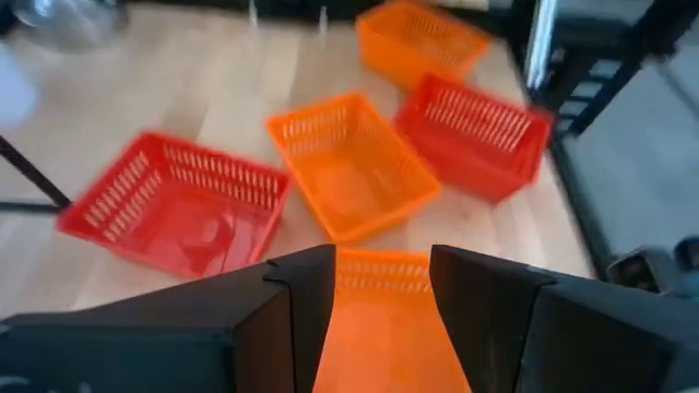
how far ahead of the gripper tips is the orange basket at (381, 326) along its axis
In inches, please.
About 6.2 in, forward only.
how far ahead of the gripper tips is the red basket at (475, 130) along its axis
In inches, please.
About 13.8 in, forward only.
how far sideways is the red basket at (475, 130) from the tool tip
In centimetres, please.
About 14.3 cm right.
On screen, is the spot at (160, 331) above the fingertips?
No.
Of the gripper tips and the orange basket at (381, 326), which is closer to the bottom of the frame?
The orange basket at (381, 326) is closer to the bottom edge than the gripper tips.
